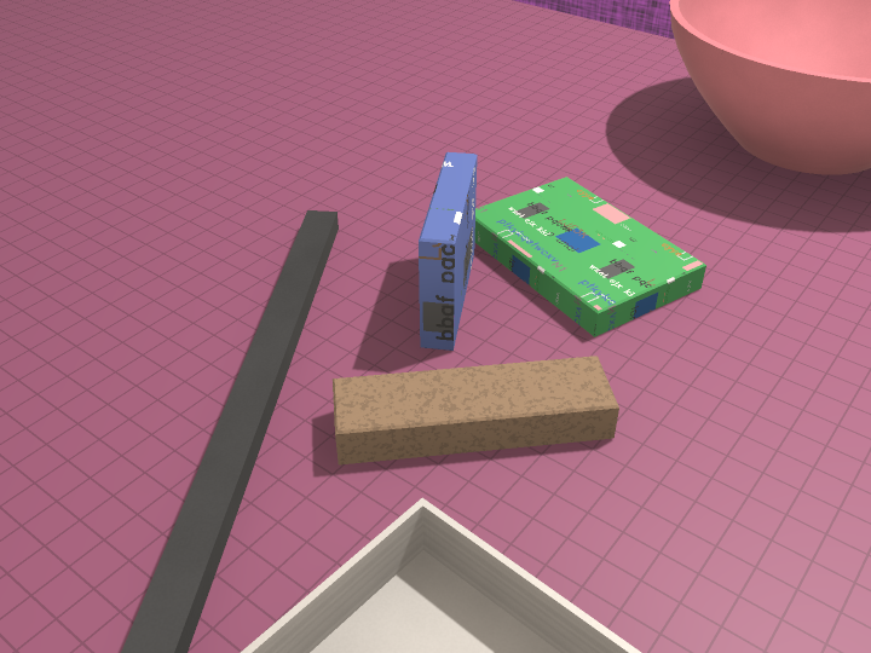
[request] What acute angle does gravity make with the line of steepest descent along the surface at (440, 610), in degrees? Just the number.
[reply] 90
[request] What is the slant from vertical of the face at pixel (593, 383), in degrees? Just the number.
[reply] 90
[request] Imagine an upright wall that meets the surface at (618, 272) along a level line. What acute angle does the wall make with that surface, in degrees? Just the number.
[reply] 90
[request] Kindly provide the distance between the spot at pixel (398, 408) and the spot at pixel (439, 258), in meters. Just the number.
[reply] 0.057
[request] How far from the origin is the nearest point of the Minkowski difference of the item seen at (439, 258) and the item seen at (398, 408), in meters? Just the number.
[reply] 0.026
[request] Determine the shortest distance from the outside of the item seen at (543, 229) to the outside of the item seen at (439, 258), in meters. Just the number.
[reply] 0.006
